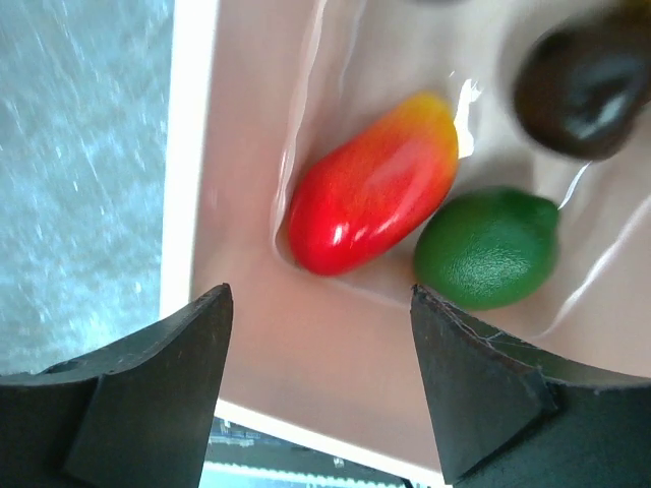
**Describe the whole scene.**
A gripper with two dark fingers reaches over a pale pinkish bin with a white rim. Inside the bin are a shiny red and yellow fruit that looks like a mango, a green lime-like fruit, and a dark, glossy rounded item. A mottled grey surface is visible outside the bin on the left.

**Distance of the spot at (334, 216) from camera < 280 millimeters? Answer yes or no.**
Yes.

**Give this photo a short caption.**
Gripper over a bin of fruit

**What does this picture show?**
It shows a gripper's two dark fingers above a pale pinkish bin holding a red and yellow fruit, a green fruit and a dark rounded item.

**Order the spot at (324, 298) and the spot at (68, 157) by distance to the camera: which is closest?**
The spot at (324, 298) sits closer.

**Are the camera and the red food @ (371, 198) separated by more than 500 millimeters? Answer yes or no.**
No.

**Camera distance of the spot at (122, 241) in millimeters? Roughly is fine.**
Depth: 322 millimeters.

